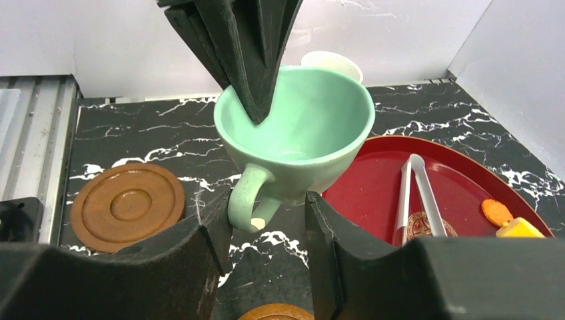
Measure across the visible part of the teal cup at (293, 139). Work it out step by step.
Physical span ~ 7.8 cm
Edge pixels: (234, 161), (373, 110)
Span in the image = sqrt((373 - 234)**2 + (161 - 110)**2) = 148 px
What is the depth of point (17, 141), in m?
0.343
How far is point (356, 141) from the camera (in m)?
0.137
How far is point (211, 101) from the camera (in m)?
0.445
